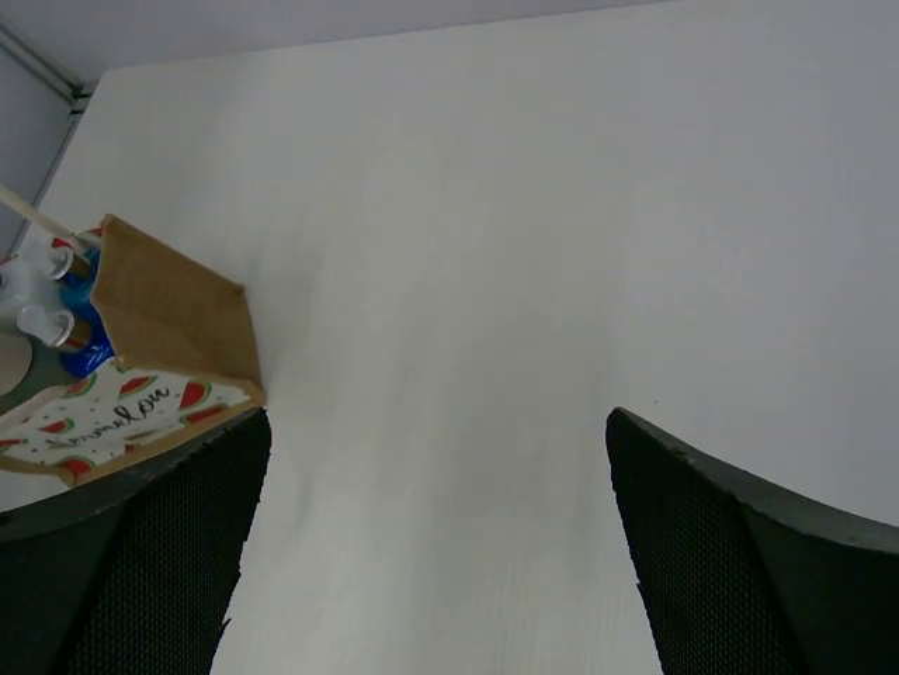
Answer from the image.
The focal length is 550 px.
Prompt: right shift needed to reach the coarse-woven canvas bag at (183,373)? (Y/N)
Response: N

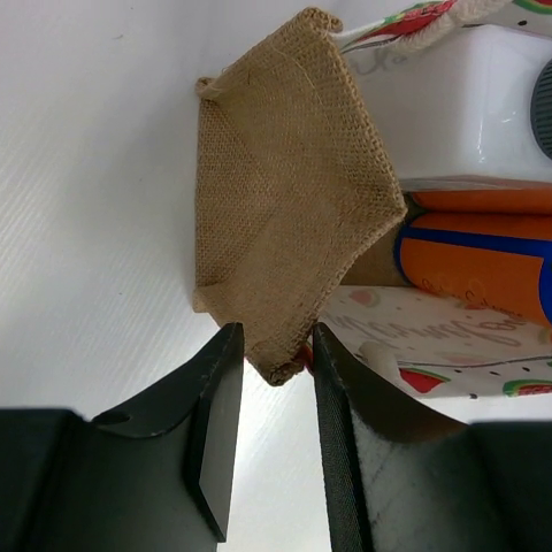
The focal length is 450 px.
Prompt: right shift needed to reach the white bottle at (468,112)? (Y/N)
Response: Y

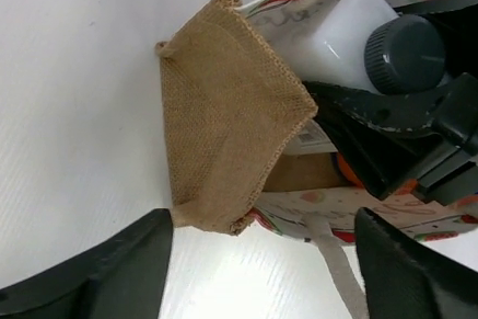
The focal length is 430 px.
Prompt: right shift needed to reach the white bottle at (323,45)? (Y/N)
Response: Y

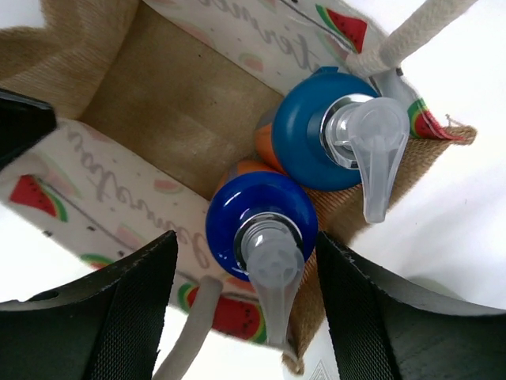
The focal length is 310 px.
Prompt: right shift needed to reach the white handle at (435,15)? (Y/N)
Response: Y

